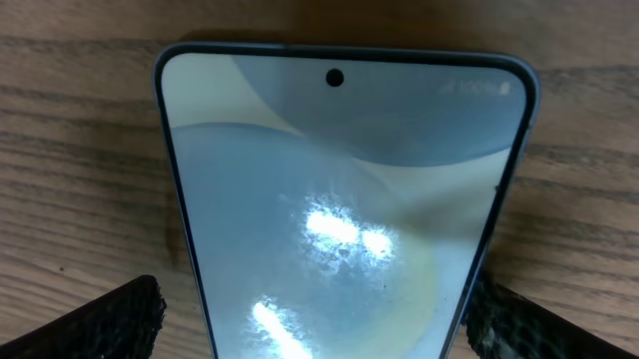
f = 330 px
the phone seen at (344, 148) depth value (centimeters) ... 6.7
vertical error from the tool axis to the phone, wrist view (centimeters; positive means up) ... 4.9
the phone horizontal offset from tool tip (centimeters; use signs: + is left) ... -0.6
